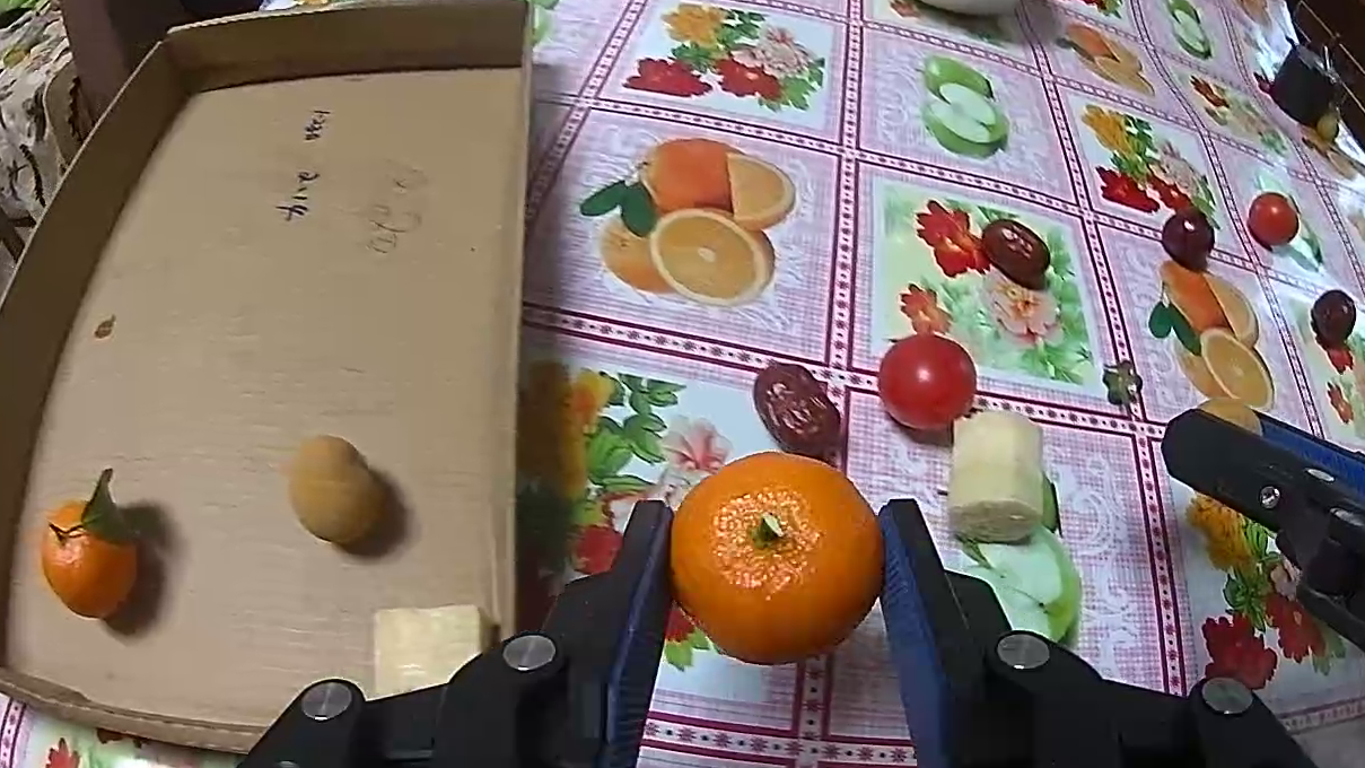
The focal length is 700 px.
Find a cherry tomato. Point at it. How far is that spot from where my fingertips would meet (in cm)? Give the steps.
Where the fingertips would meet: pixel (773, 521), depth ~ 13.1 cm
Cherry tomato: pixel (924, 376), depth ~ 21.0 cm
Ahead = object depth - fingertip depth = 21.0 - 13.1 = 7.9 cm
Right of the fingertips ~ 4.6 cm
Down from the fingertips ~ -2.4 cm
Total distance = sqrt(ahead**2 + right**2 + down**2) = sqrt(7.9**2 + 4.6**2 + (-2.4)**2) = 9.5 cm
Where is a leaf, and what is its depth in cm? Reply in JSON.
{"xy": [636, 208], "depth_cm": 26.3}
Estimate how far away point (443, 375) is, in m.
0.200
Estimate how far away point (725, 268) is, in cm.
25.3
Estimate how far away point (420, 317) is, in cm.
21.0
